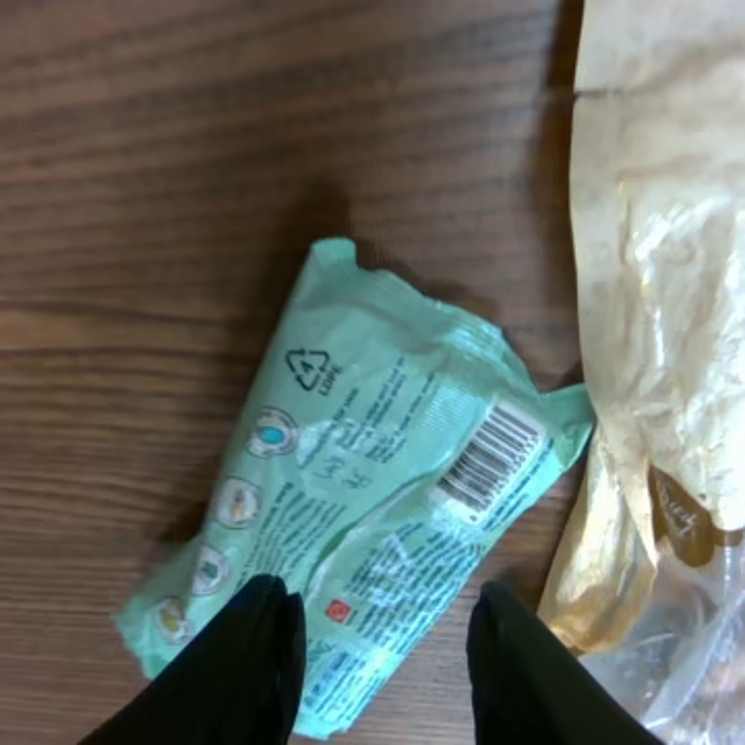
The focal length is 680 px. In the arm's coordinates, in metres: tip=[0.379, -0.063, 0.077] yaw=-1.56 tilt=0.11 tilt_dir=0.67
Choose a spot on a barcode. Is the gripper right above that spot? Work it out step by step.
Barcode: pixel (491, 454)
Spot straight below the gripper: (388, 450)
Gap right in the image ≈ 0.021 m
Gap up in the image ≈ -0.001 m
Image right, in the arm's axes = (cos(yaw), sin(yaw)) = (cos(-1.56), sin(-1.56)) = (0.011, -1.000)
Image up, in the arm's axes = (-sin(yaw), cos(yaw)) = (1.000, 0.011)
Move = gap right * image right + gap up * image up = 0.021 * (0.011, -1.000) + (-0.001) * (1.000, 0.011) = (-0.001, -0.021) m
New position = tip + move = (0.379, -0.063) + (-0.001, -0.021) = (0.378, -0.084) m
Length of the move = sqrt((-0.001)^2 + (-0.021)^2) = 0.021 m
Lined up (within 0.02 m)? 0.021 >= 0.02, so no
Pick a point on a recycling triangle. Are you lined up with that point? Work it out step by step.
Recycling triangle: pixel (315, 369)
Spot straight below the gripper: (388, 450)
Gap right in the image ≈ -0.016 m
Gap up in the image ≈ 0.016 m
Image right, in the arm's axes = (cos(yaw), sin(yaw)) = (cos(-1.56), sin(-1.56)) = (0.011, -1.000)
Image up, in the arm's axes = (-sin(yaw), cos(yaw)) = (1.000, 0.011)
Move = gap right * image right + gap up * image up = -0.016 * (0.011, -1.000) + 0.016 * (1.000, 0.011) = (0.016, 0.016) m
New position = tip + move = (0.379, -0.063) + (0.016, 0.016) = (0.395, -0.047) m
Length of the move = sqrt(0.016^2 + 0.016^2) = 0.023 m
Lined up (within 0.02 m)? 0.023 >= 0.02, so no
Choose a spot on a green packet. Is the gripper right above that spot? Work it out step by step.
Green packet: pixel (375, 497)
Spot straight below the gripper: (388, 450)
Gap right in the image ≈ -0.003 m
Gap up in the image ≈ -0.011 m
Image right, in the arm's axes = (cos(yaw), sin(yaw)) = (cos(-1.56), sin(-1.56)) = (0.011, -1.000)
Image up, in the arm's axes = (-sin(yaw), cos(yaw)) = (1.000, 0.011)
Move = gap right * image right + gap up * image up = -0.003 * (0.011, -1.000) + (-0.011) * (1.000, 0.011) = (-0.011, 0.003) m
New position = tip + move = (0.379, -0.063) + (-0.011, 0.003) = (0.368, -0.060) m
Length of the move = sqrt((-0.011)^2 + 0.003^2) = 0.011 m
Lined up (within 0.02 m)? 0.011 < 0.02, so yes
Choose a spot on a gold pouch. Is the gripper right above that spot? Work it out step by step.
Gold pouch: pixel (706, 249)
Spot straight below the gripper: (388, 450)
Gap right in the image ≈ 0.057 m
Gap up in the image ≈ 0.043 m
Image right, in the arm's axes = (cos(yaw), sin(yaw)) = (cos(-1.56), sin(-1.56)) = (0.011, -1.000)
Image up, in the arm's axes = (-sin(yaw), cos(yaw)) = (1.000, 0.011)
Move = gap right * image right + gap up * image up = 0.057 * (0.011, -1.000) + 0.043 * (1.000, 0.011) = (0.044, -0.057) m
New position = tip + move = (0.379, -0.063) + (0.044, -0.057) = (0.423, -0.120) m
Length of the move = sqrt(0.044^2 + (-0.057)^2) = 0.072 m
Lined up (within 0.02 m)? 0.072 >= 0.02, so no
